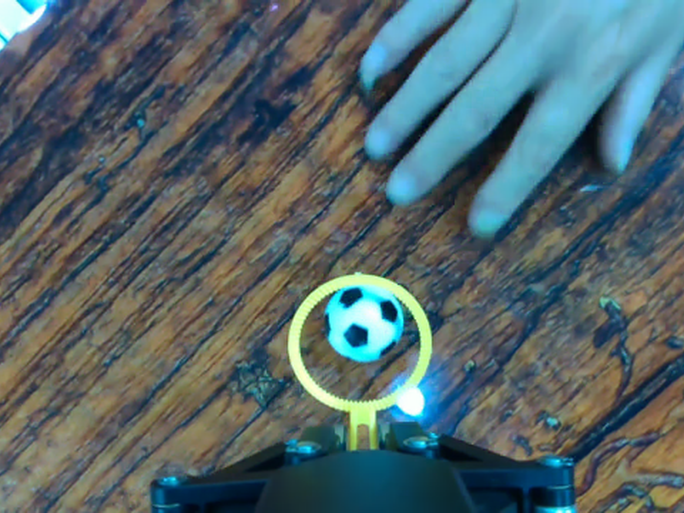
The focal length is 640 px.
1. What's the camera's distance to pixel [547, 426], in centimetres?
31.1
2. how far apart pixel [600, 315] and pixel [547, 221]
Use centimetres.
5.3
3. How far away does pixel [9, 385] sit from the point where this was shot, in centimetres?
29.9
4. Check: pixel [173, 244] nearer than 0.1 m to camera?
nope
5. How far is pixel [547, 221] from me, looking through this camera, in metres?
0.303
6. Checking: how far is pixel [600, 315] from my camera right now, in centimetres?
30.7
